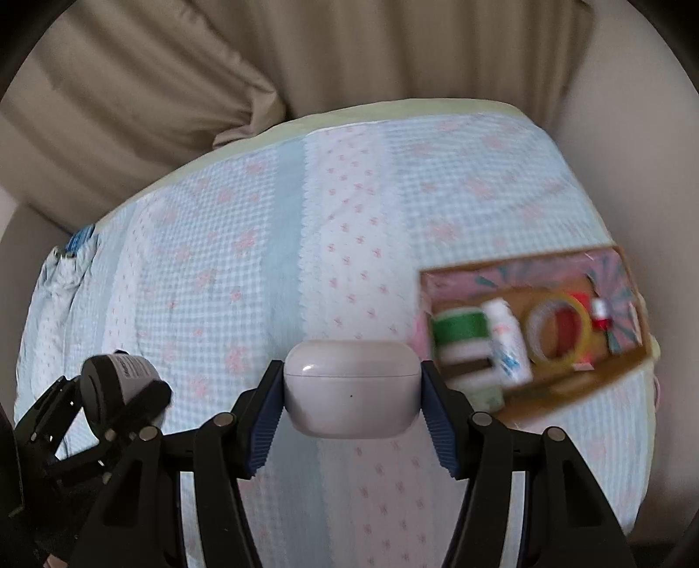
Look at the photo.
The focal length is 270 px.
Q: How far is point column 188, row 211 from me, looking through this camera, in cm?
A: About 54.0 cm.
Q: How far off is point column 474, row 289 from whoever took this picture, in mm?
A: I'd estimate 307 mm.
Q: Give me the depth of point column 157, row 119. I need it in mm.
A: Looks like 518 mm.
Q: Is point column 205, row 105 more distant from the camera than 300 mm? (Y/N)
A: Y.
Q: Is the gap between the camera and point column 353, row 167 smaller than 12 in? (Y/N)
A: N.
